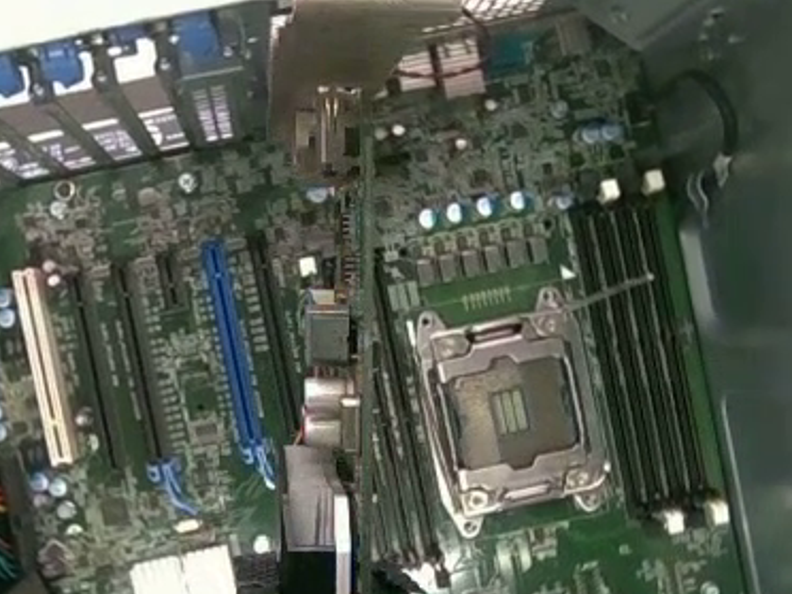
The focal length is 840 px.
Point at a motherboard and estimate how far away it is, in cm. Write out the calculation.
Location: (158, 316)
Endpoints: (33, 503), (693, 334)
Size in the image = √((693 − 33)² + (503 − 334)²) = 681 px
True size ≈ 30.4 cm
Distance = focal length × true size ÷ size in the image = 840 × 30.4 ÷ 681 = 37.5 cm
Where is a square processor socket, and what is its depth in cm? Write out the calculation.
Location: (518, 441)
Endpoints: (491, 323), (528, 502)
Size in the image = √((528 − 491)² + (502 − 323)²) = 183 px
True size ≈ 8.2 cm
Distance = focal length × true size ÷ size in the image = 840 × 8.2 ÷ 183 = 37.6 cm
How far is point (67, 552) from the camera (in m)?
0.372
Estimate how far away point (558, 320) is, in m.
0.375
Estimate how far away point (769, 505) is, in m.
0.349
